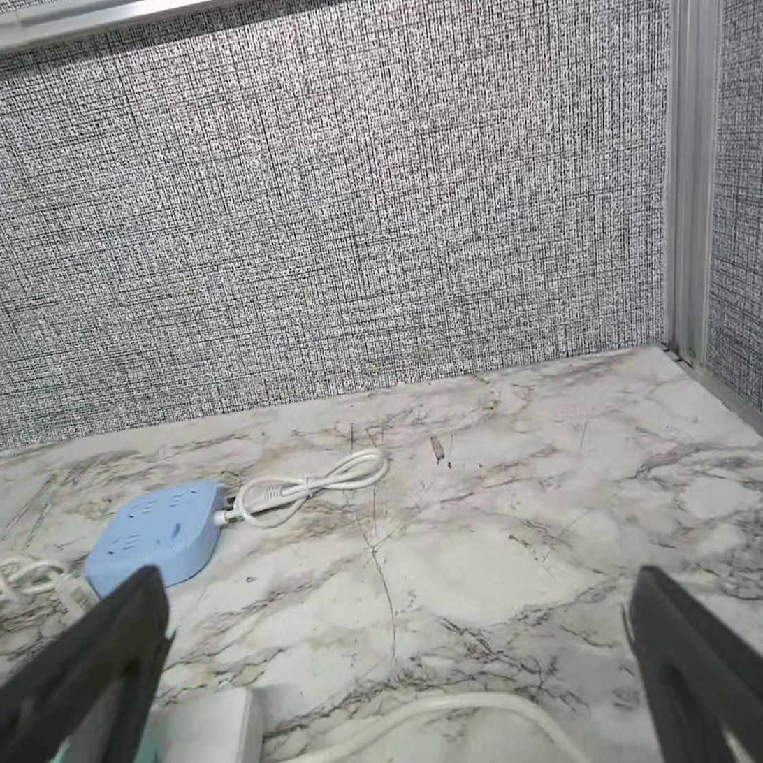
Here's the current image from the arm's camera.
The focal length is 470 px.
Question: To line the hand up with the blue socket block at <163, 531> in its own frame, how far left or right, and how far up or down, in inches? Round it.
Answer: left by 8 in / down by 9 in

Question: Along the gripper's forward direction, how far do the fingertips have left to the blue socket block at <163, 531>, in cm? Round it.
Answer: 23 cm

